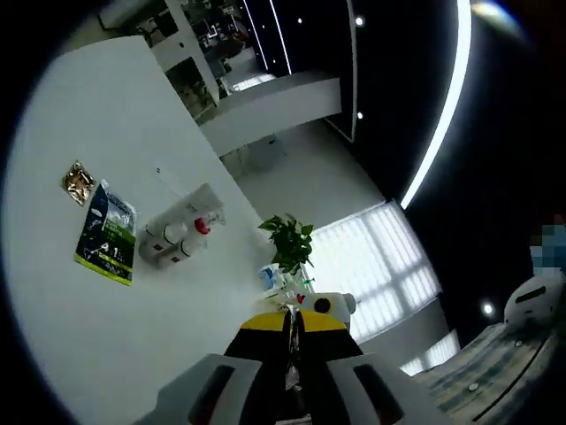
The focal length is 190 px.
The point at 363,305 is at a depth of 2115 millimeters.
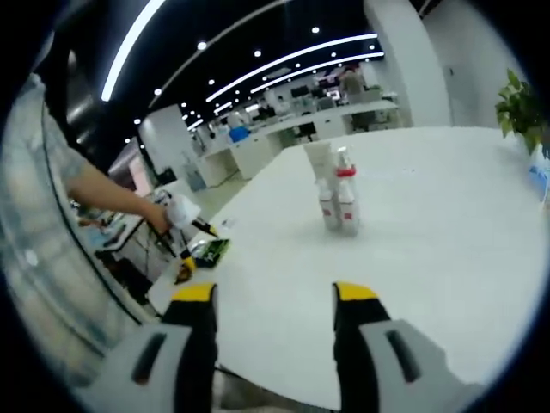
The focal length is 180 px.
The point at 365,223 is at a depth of 355 millimeters.
